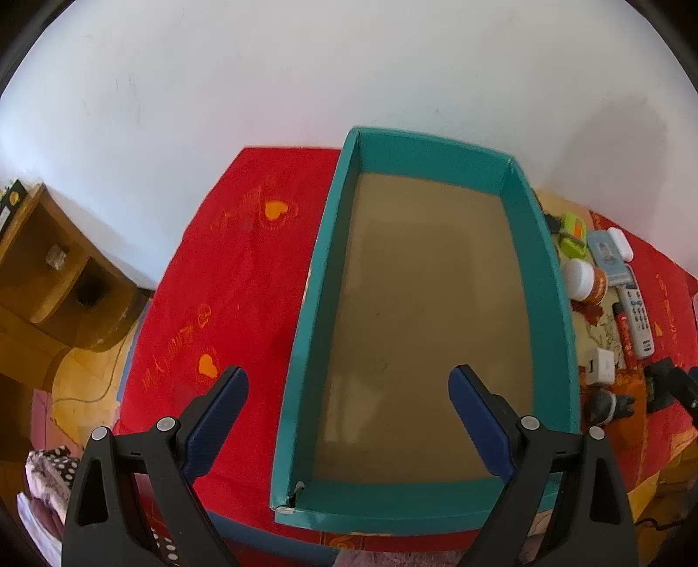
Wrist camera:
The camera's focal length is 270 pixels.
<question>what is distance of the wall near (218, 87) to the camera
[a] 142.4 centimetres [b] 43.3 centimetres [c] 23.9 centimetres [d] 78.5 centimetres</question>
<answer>c</answer>
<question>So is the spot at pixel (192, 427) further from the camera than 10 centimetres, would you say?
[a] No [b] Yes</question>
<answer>a</answer>
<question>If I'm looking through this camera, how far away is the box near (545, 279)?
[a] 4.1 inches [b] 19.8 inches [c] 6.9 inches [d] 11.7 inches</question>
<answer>c</answer>
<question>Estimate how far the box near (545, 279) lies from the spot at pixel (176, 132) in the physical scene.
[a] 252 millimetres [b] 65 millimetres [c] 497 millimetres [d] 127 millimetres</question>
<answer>c</answer>
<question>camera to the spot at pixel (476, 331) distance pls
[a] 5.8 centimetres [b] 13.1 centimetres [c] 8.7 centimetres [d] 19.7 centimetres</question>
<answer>d</answer>
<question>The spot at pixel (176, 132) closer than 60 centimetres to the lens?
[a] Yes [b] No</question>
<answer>a</answer>
